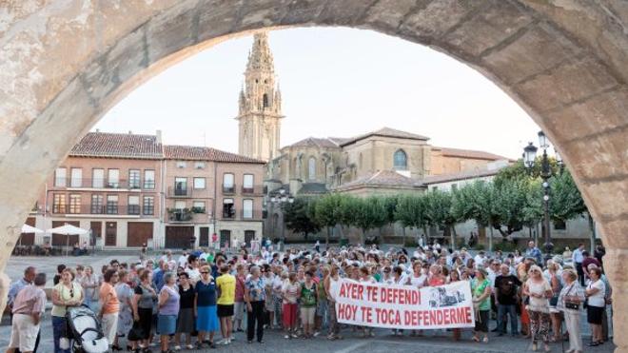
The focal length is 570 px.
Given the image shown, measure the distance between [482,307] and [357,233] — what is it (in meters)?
51.7

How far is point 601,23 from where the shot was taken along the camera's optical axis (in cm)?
270

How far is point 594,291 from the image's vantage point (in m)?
10.5

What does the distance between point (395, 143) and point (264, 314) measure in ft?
190

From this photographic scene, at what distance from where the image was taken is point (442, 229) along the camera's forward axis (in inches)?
2095

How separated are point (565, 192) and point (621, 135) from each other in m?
34.3

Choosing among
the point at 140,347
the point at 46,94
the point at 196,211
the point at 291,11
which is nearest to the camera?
the point at 46,94

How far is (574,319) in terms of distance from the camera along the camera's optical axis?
32.6 feet

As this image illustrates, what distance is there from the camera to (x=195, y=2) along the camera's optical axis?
2.11 m

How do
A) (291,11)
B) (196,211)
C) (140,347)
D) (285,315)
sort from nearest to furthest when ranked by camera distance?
(291,11)
(140,347)
(285,315)
(196,211)

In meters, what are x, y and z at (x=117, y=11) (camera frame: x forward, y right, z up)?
(1.96, -0.67, 0.56)

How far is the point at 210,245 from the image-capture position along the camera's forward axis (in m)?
54.9

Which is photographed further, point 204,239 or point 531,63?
point 204,239

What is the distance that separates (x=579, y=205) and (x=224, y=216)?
112 feet

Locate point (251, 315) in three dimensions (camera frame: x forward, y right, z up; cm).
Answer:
(1173, -127, -283)

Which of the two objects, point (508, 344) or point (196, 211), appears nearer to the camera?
point (508, 344)

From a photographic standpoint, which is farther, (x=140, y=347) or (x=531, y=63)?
(x=140, y=347)

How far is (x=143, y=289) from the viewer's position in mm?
10430

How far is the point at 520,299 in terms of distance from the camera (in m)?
12.3

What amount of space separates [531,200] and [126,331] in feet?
103

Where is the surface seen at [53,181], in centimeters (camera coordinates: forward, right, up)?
(5328, -2412, -44)

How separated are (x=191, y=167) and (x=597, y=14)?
5555cm

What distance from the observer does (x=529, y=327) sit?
472 inches
